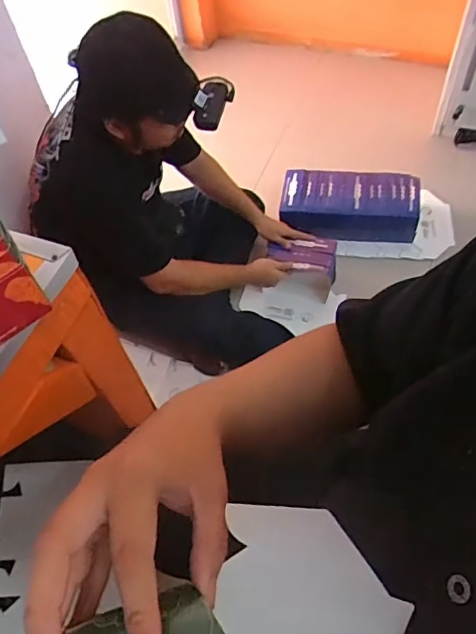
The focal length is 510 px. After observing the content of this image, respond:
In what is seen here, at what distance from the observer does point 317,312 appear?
1402 millimetres

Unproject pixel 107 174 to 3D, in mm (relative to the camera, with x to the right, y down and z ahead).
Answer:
(-297, -326, 1161)

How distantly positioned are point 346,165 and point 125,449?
6.137 ft

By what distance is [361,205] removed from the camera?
1.429m

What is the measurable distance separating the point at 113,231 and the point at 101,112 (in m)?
0.296

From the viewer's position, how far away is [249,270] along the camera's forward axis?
128.4cm

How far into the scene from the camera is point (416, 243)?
1.482 metres

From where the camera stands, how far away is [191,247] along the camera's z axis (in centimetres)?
134.5

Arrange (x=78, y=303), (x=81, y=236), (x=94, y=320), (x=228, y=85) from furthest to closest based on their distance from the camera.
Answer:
(x=81, y=236) → (x=228, y=85) → (x=94, y=320) → (x=78, y=303)

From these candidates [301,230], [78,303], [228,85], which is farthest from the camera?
[301,230]

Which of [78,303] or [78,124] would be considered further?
[78,124]

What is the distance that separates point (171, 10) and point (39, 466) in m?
2.006

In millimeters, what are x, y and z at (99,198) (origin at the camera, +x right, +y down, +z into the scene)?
(-323, -275, 1184)

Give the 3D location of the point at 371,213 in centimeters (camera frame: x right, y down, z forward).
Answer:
(37.3, -29.0, 142.6)

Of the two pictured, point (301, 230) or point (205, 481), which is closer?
point (205, 481)

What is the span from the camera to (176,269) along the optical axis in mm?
1154

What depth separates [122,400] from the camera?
66.2 cm

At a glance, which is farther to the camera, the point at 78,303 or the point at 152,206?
the point at 152,206

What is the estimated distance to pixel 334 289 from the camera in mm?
1444

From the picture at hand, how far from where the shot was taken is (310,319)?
1388mm

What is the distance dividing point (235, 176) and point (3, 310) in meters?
1.569

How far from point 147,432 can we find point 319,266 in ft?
3.674

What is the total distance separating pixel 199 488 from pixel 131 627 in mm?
67
